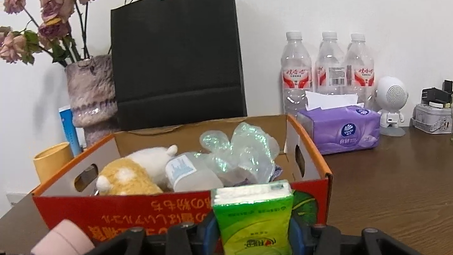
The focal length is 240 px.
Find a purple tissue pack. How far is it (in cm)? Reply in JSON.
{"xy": [347, 128], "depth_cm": 38.1}
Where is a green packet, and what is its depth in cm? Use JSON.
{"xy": [252, 215], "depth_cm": 13.0}
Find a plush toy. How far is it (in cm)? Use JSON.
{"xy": [122, 177], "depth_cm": 22.7}
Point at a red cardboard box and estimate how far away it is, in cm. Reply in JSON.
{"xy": [67, 197], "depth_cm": 17.8}
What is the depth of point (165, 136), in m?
0.394
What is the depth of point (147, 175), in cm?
25.5
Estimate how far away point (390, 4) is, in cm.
42.0
